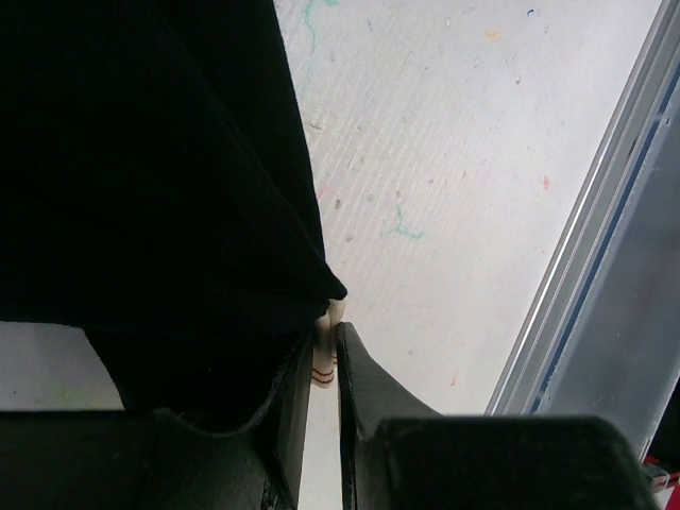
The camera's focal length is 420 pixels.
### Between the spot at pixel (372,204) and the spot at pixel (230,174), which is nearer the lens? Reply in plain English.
Of the spot at pixel (230,174) and the spot at pixel (372,204), the lower depth value goes to the spot at pixel (230,174).

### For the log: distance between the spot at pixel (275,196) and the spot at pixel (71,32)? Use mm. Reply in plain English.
The vector from the spot at pixel (275,196) to the spot at pixel (71,32) has a length of 67 mm.

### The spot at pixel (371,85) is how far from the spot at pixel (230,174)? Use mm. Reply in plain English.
The distance separating the spot at pixel (230,174) and the spot at pixel (371,85) is roughly 63 mm.

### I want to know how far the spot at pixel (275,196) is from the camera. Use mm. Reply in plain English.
The distance from the camera to the spot at pixel (275,196) is 137 mm.

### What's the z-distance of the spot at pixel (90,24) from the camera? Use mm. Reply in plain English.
The spot at pixel (90,24) is at a depth of 98 mm.

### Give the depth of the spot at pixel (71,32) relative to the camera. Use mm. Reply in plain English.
Relative to the camera, the spot at pixel (71,32) sits at a depth of 97 mm.

